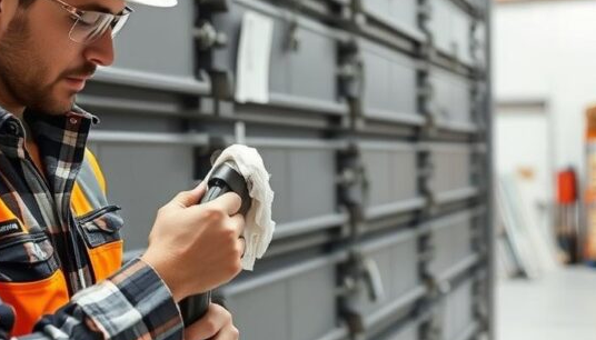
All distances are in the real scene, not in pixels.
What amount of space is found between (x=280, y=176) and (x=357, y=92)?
609 millimetres

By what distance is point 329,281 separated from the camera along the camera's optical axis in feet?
8.08

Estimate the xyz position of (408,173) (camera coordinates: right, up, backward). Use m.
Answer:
(0.44, -0.01, -3.31)

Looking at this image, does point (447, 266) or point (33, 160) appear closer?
point (33, 160)

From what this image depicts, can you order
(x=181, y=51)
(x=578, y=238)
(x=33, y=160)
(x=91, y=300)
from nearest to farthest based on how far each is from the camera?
(x=91, y=300) < (x=33, y=160) < (x=181, y=51) < (x=578, y=238)

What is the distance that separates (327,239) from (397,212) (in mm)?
743

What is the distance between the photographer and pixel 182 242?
87 centimetres

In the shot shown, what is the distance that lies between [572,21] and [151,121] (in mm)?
9876

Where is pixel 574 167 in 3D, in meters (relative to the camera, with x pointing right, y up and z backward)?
(3.42, 0.04, -10.39)

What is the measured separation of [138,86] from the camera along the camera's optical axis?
1.49 meters

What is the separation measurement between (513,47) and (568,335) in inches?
216

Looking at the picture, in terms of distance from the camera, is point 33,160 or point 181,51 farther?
point 181,51

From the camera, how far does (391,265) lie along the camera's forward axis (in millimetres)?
3067

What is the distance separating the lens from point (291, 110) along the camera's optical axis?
2243mm

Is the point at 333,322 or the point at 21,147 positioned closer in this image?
the point at 21,147

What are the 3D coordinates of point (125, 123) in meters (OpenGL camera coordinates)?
(-0.33, 0.09, -1.53)

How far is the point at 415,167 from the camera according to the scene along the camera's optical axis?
11.2 ft

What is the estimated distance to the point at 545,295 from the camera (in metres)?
7.96

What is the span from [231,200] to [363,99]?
1.75m

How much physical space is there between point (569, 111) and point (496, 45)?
1.28 meters

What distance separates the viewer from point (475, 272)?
180 inches

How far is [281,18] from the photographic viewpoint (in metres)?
2.11

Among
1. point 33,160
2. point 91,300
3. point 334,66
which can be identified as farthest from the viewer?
point 334,66
